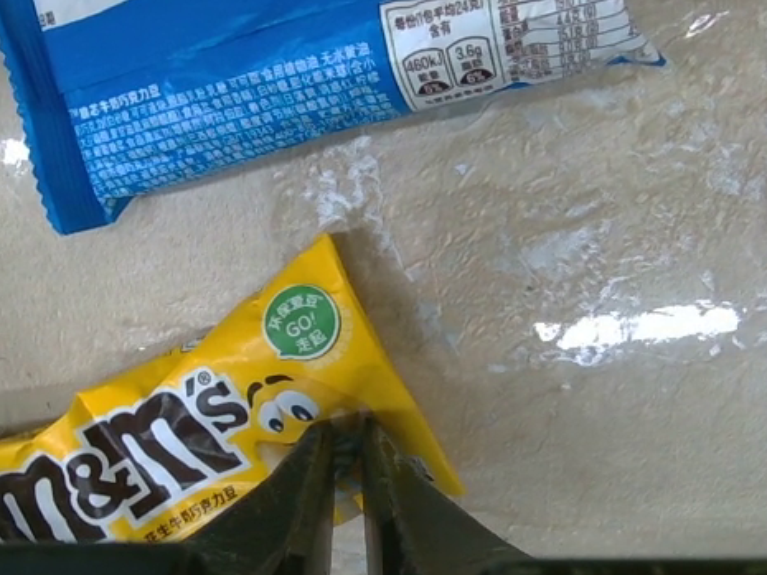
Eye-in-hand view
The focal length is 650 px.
[request] Horizontally, does moving the gripper right lead away from the yellow packet at column 162, row 447? Reply YES or NO.
[reply] YES.
[request] To drag the blue bag at column 165, row 70 across to the yellow packet at column 162, row 447, does it go up or down in the image?
[reply] Down.
[request] If we drive the gripper forward 0.75 in, do the fingertips go past the point where they'd be even with the blue bag at column 165, row 70? Reply YES or NO.
[reply] NO.
[request] Does the blue bag at column 165, row 70 have to move left or right to be centred horizontally in the picture?
[reply] Right.
